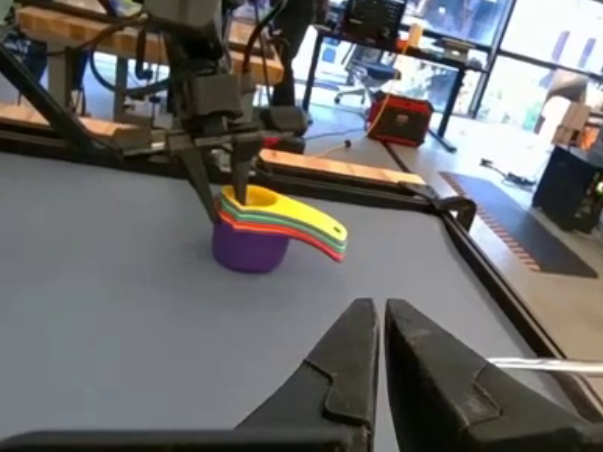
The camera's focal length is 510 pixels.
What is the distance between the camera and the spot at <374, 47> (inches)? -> 156.3
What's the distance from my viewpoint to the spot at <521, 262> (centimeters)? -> 272.3
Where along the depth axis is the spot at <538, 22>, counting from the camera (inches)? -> 187.1
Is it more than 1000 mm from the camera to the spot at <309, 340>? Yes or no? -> no
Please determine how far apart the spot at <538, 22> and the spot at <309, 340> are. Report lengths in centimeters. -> 528.1
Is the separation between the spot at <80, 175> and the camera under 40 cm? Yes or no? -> no
